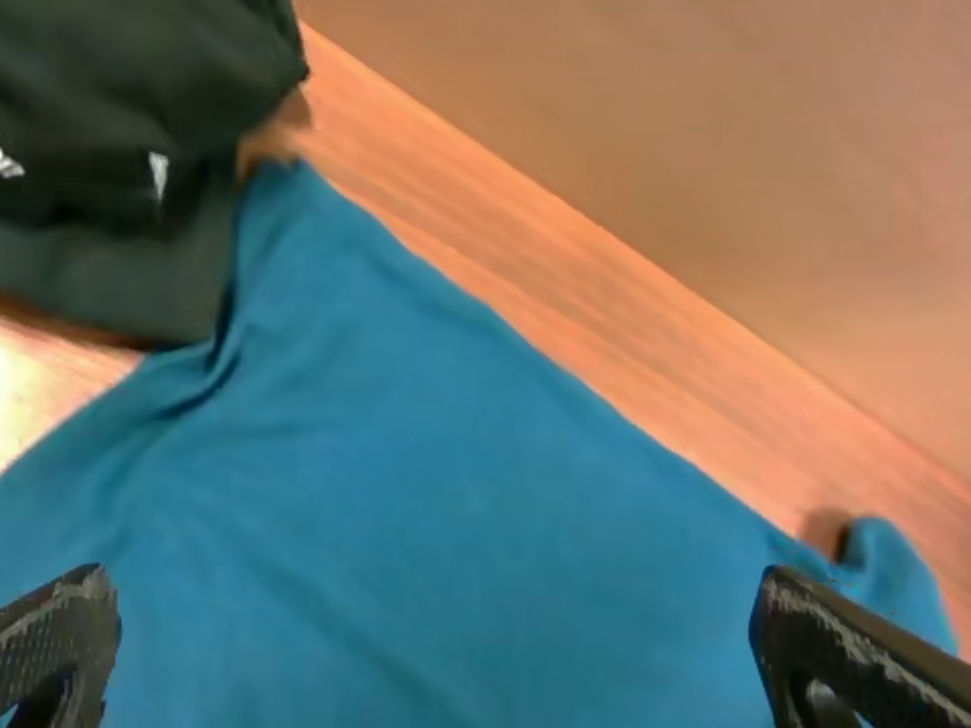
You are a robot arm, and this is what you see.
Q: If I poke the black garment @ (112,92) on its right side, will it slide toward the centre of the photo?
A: No
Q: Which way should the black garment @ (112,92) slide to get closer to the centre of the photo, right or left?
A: Right
